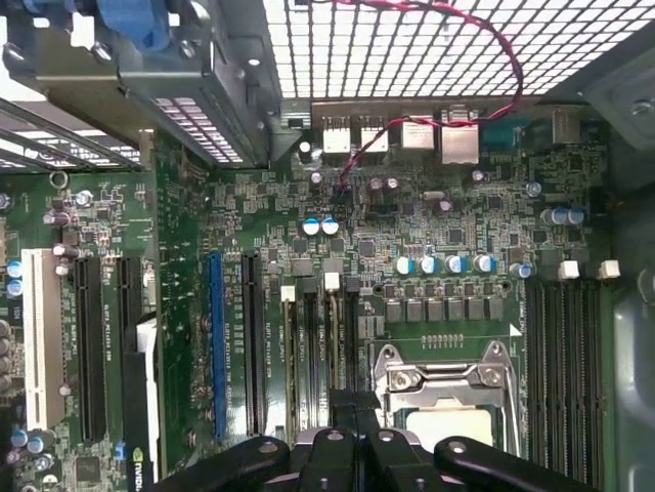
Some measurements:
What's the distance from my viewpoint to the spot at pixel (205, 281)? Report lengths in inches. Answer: 7.3 inches
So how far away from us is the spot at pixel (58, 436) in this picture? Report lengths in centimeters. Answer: 20.3 centimeters
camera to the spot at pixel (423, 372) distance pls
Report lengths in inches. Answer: 8.0 inches
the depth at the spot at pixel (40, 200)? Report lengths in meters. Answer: 0.202 meters
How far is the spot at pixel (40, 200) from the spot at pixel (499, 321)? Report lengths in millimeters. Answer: 241 millimeters
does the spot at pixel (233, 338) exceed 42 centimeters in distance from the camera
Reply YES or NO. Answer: NO
